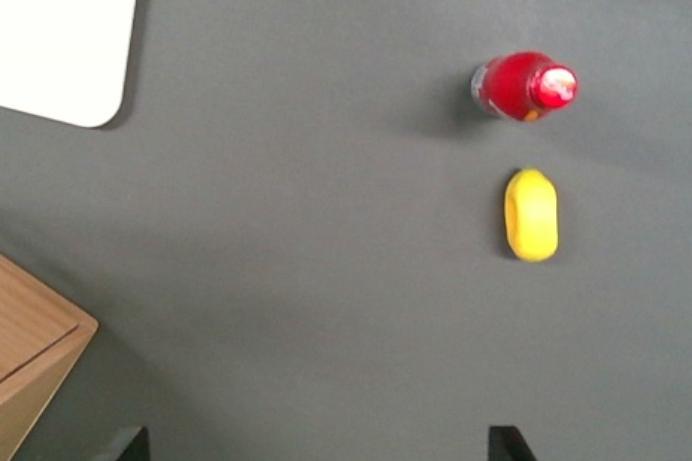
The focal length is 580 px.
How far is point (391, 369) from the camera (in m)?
0.60
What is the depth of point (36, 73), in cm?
53.1
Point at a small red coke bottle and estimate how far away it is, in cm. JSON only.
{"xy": [525, 84], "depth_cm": 37.7}
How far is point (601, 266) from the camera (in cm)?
56.2
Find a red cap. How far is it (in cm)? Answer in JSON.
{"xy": [555, 84], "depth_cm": 35.9}
